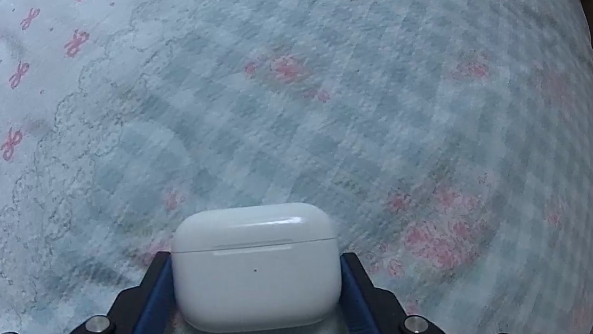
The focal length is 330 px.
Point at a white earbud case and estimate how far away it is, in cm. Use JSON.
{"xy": [248, 268], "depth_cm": 9.9}
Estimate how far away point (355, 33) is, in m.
0.143
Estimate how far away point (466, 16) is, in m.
0.152
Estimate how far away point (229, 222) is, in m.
0.104
